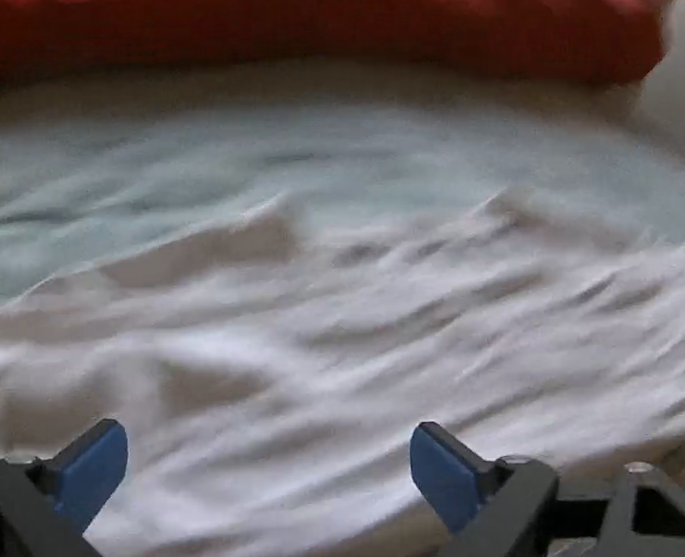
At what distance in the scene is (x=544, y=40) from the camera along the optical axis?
60.9cm

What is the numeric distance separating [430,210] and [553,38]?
436 millimetres

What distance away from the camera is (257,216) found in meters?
0.267

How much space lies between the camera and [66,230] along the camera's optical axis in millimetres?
257

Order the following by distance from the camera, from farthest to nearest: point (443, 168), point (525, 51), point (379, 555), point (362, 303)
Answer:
point (525, 51), point (443, 168), point (362, 303), point (379, 555)

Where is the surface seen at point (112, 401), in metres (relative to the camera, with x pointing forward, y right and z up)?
(0.180, -0.079, -0.042)

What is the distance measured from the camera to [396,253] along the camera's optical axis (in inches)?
11.04

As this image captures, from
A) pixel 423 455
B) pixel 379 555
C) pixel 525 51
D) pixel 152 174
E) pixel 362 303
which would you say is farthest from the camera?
pixel 525 51

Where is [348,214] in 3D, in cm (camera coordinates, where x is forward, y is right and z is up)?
(30.7, 0.4, 3.5)

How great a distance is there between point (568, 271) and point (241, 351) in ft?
0.632

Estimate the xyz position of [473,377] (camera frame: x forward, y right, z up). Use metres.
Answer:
(0.225, 0.054, -0.040)

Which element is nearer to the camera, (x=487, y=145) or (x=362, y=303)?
(x=362, y=303)

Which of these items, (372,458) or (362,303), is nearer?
(372,458)

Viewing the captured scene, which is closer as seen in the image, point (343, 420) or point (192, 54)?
point (343, 420)

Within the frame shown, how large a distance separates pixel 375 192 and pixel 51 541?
28.9 centimetres

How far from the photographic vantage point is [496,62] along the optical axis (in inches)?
23.11

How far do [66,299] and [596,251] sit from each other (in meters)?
0.302

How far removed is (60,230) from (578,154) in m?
0.437

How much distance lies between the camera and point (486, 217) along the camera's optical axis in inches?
12.83

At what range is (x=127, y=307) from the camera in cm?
21.6

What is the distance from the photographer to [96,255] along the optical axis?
0.246 metres

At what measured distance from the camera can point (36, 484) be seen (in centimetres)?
9.3

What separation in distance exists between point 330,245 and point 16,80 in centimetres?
30.6
